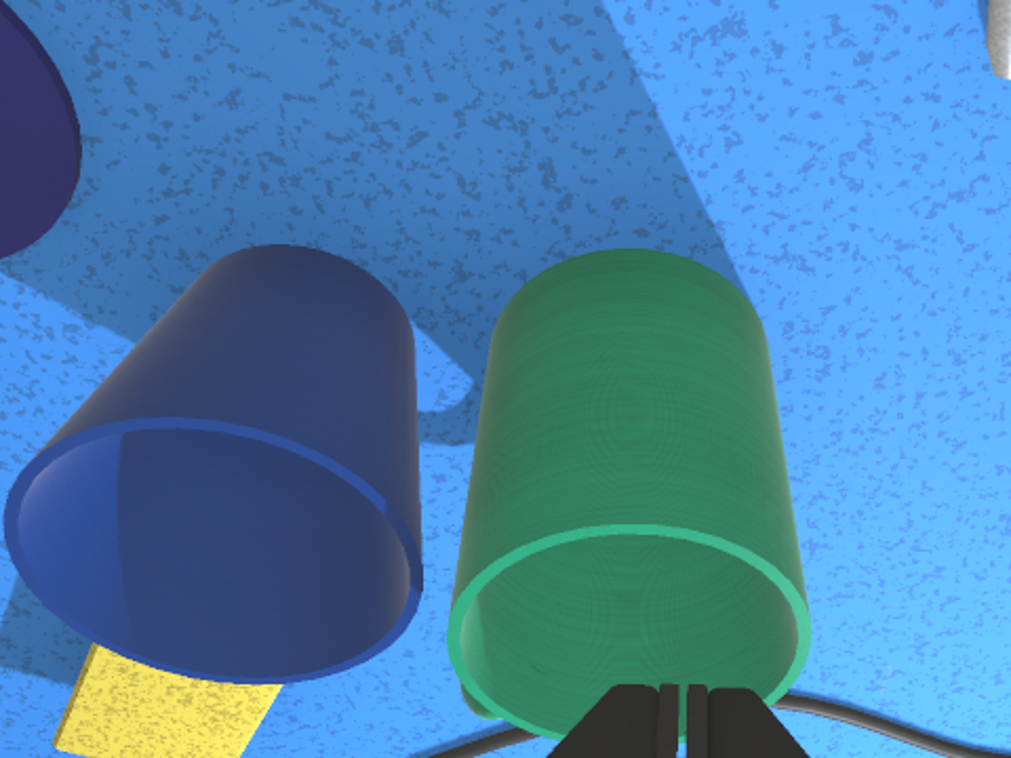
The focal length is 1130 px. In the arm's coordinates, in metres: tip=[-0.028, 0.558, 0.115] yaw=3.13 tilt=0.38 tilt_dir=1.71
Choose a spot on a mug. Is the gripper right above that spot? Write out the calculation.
Mug: at (626, 447)
Where the gripper would land: (655, 76)
Gap right in the picture ~ -0.008 m
Gap up in the picture ~ -0.049 m
Picture right, in the arm's axes = (cos(yaw), sin(yaw)) = (cos(3.13), sin(3.13)) = (-1.000, 0.012)
Picture up, in the arm's axes = (-sin(yaw), cos(yaw)) = (-0.012, -1.000)
Move = gap right * picture right + gap up * picture up = -0.008 * (-1.000, 0.012) + (-0.049) * (-0.012, -1.000) = (0.009, 0.049) m
Target = tip + move = (-0.028, 0.558) + (0.009, 0.049) = (-0.019, 0.607) m
Length of the move = sqrt(0.009**2 + 0.049**2) = 0.050 m
Lined up (within 0.02 m)? 0.050 >= 0.02, so no
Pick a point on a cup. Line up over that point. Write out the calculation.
Cup: at (230, 510)
Where the gripper would land: (655, 76)
Gap right in the picture ~ -0.118 m
Gap up in the picture ~ -0.107 m
Picture right, in the arm's axes = (cos(yaw), sin(yaw)) = (cos(3.13), sin(3.13)) = (-1.000, 0.012)
Picture up, in the arm's axes = (-sin(yaw), cos(yaw)) = (-0.012, -1.000)
Move = gap right * picture right + gap up * picture up = -0.118 * (-1.000, 0.012) + (-0.107) * (-0.012, -1.000) = (0.119, 0.106) m
Target = tip + move = (-0.028, 0.558) + (0.119, 0.106) = (0.091, 0.664) m
Length of the move = sqrt(0.119**2 + 0.106**2) = 0.159 m
Lined up before moving (within 0.02 m)? 0.159 >= 0.02, so no
